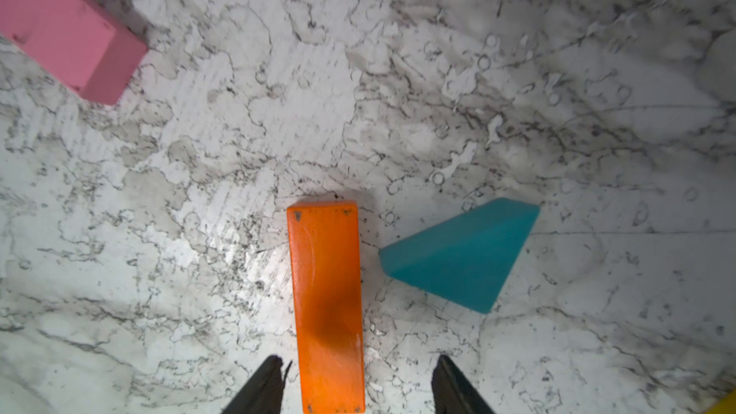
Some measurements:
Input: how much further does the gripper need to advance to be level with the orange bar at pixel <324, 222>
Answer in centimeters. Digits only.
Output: 3.4
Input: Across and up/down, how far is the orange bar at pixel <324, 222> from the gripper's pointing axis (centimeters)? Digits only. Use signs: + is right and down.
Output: (-1.5, -3.9)
